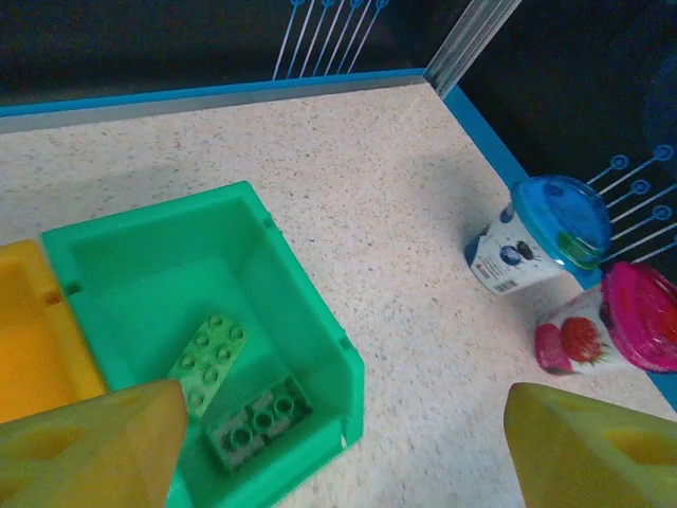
(1) From the wrist camera's view, which side of the darker green brick located at (259,419) faces toward the gripper: left or right?
Solution: right
(2) Sliding the pink-lidded cup located at (608,333) straight sideways out of the frame, which way is the shorter trip, left or right?
Solution: right
(3) If the pink-lidded cup located at (608,333) is towed to the right on screen, is it being pulled toward the darker green brick located at (259,419)?
Solution: no
(4) For a loop over y counting up from 0 in top-left-origin pixel coordinates, which is reached first, the pink-lidded cup located at (608,333) or the darker green brick located at (259,419)?
Solution: the pink-lidded cup
(5) Is the blue-lidded cup located at (540,238) closest to the left or right edge of the photo?
Solution: right
